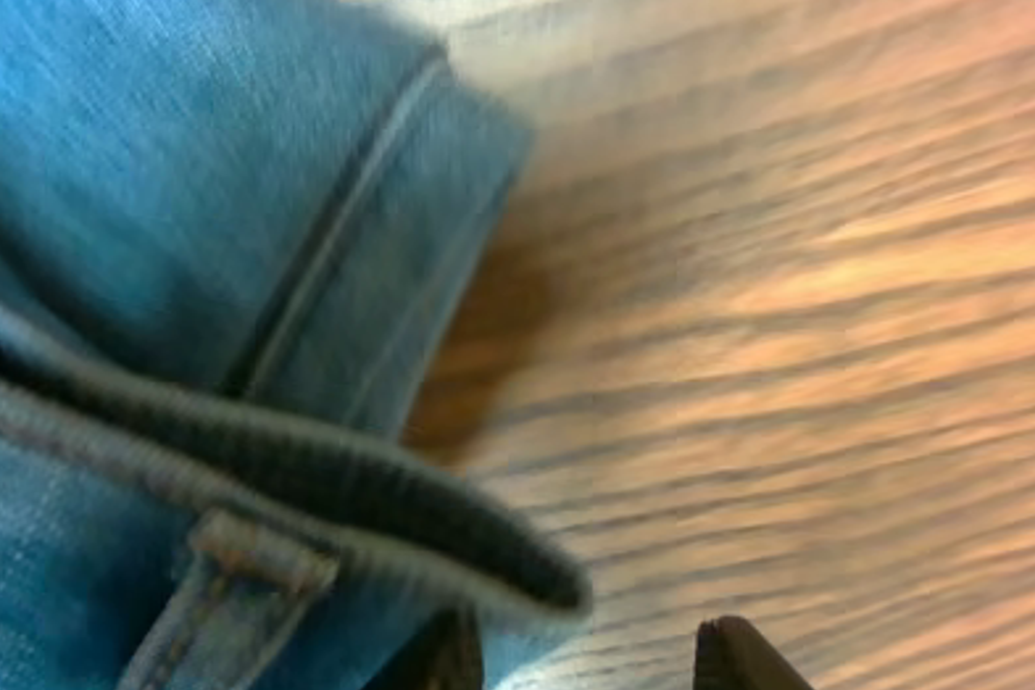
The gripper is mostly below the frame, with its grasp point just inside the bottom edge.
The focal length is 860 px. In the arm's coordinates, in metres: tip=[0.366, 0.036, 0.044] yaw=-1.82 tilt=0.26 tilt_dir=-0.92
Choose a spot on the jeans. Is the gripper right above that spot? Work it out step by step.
Jeans: at (14, 272)
Spot straight below the gripper: (534, 478)
Error right in the picture ≈ -0.079 m
Error up in the picture ≈ 0.037 m
Picture right, in the arm's axes = (cos(yaw), sin(yaw)) = (cos(-1.82), sin(-1.82)) = (-0.247, -0.969)
Picture up, in the arm's axes = (-sin(yaw), cos(yaw)) = (0.969, -0.247)
Move = error right × picture right + error up × picture up = -0.079 × (-0.247, -0.969) + 0.037 × (0.969, -0.247) = (0.055, 0.067) m
Goal = tip + move = (0.366, 0.036) + (0.055, 0.067) = (0.421, 0.103) m
Distance to move = √(0.055² + 0.067²) = 0.087 m
Lined up (within 0.02 m)? 0.087 ≥ 0.02, so no
